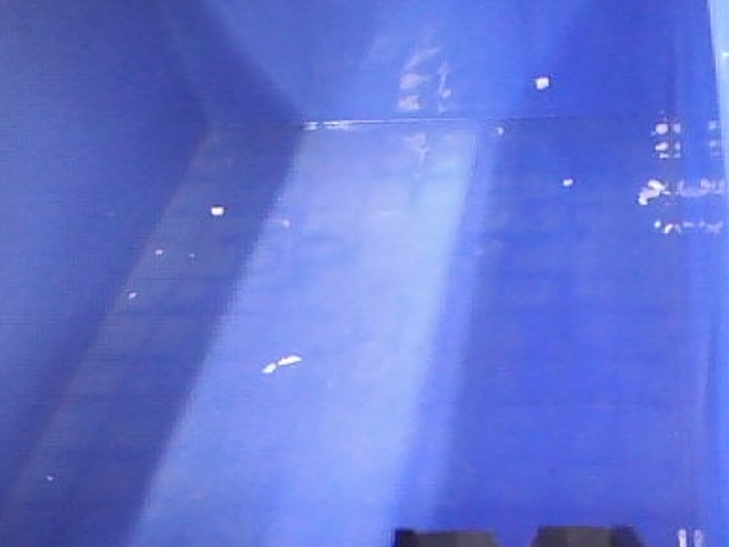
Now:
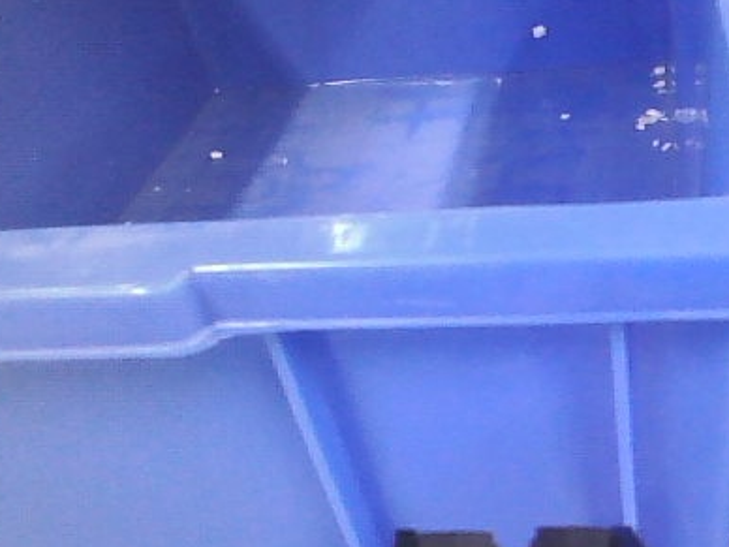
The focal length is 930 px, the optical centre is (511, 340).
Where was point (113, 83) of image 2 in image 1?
[113, 150]
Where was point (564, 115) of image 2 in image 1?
[566, 181]
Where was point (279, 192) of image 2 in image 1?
[282, 263]
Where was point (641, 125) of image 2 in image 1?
[643, 199]
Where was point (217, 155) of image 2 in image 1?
[217, 211]
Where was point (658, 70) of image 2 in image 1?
[660, 128]
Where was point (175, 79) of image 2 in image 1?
[172, 127]
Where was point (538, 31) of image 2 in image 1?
[541, 82]
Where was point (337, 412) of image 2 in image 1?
out of view
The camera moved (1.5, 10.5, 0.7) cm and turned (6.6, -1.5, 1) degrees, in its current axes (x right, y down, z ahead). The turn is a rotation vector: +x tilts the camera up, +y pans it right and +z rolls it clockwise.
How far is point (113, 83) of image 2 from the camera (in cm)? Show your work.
Match in image 1: (113, 150)
Lens distortion: small
Without the rotation = (113, 150) rotated by (-6.6, 1.5, -1) degrees = (145, 267)
Shift in y = 267 − 83 = 184 px
Pixels from centre = 267 − 340 = -73 px
Depth = (focal length × move down − pixels from centre × move ahead) ÷ shift = (930 × 10.5 − (-73) × 0.7) ÷ 184 = (9765 − (-51.1)) ÷ 184 = 9816.1 ÷ 184 = 53.3 cm
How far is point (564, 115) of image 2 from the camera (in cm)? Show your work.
Match in image 1: (566, 181)
Lens distortion: small
Without the rotation = (566, 181) rotated by (-6.6, 1.5, -1) degrees = (588, 288)
Shift in y = 288 − 115 = 173 px
Pixels from centre = 288 − 340 = -52 px
Depth = (focal length × move down − pixels from centre × move ahead) ÷ shift = (930 × 10.5 − (-52) × 0.7) ÷ 173 = (9765 − (-36.4)) ÷ 173 = 9801.4 ÷ 173 = 56.7 cm
